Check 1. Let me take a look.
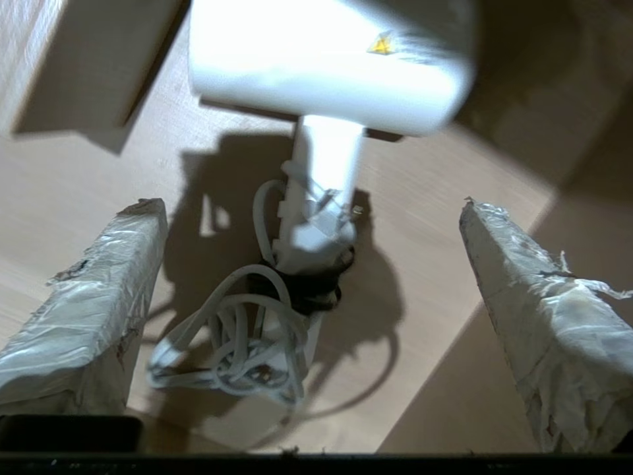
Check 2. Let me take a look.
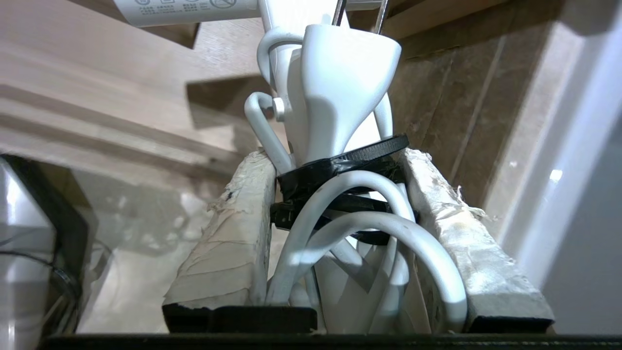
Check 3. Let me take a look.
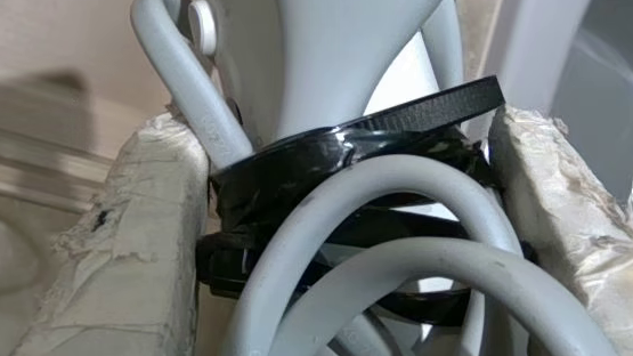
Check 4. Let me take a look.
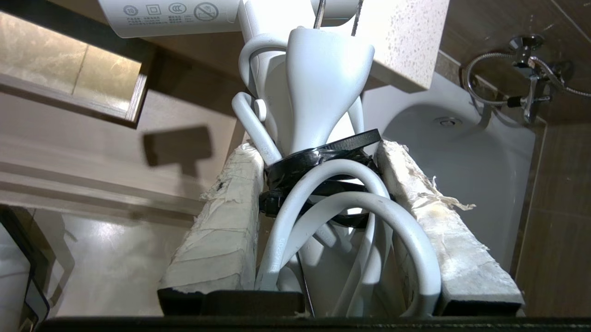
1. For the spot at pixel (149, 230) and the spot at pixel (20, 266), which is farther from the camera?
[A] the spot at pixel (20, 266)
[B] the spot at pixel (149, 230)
[B]
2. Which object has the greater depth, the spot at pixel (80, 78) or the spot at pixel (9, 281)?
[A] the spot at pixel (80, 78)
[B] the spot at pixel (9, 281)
[A]
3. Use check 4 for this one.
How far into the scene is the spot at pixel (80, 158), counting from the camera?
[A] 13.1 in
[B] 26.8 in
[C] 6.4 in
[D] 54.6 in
[B]
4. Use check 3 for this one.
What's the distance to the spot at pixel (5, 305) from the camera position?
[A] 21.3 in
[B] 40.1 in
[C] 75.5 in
[B]
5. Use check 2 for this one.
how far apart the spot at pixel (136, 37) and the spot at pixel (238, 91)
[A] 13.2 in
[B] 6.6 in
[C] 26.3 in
[B]
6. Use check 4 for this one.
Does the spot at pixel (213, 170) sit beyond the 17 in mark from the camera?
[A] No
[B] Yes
[B]
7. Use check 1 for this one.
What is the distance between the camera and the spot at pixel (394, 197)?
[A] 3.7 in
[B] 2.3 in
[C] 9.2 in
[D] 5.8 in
[C]
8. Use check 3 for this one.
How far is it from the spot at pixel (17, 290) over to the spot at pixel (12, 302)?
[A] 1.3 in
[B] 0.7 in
[B]
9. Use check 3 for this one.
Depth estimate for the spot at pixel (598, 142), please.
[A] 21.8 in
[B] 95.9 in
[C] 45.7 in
[C]
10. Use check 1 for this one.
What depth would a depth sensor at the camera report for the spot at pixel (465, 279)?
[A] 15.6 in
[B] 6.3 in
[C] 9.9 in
[C]
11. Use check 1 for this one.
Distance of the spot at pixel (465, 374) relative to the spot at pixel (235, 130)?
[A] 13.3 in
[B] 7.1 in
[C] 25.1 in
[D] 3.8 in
[B]
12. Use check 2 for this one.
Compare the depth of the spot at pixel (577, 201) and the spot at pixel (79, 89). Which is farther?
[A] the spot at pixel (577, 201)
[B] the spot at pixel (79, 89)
[B]
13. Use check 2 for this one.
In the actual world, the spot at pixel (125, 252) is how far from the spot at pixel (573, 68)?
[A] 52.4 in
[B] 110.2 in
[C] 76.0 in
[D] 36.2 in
[D]
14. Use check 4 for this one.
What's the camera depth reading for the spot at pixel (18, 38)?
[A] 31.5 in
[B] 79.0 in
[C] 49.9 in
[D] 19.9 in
[A]
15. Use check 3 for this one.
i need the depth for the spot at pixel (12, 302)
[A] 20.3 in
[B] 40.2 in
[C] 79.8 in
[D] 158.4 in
[B]
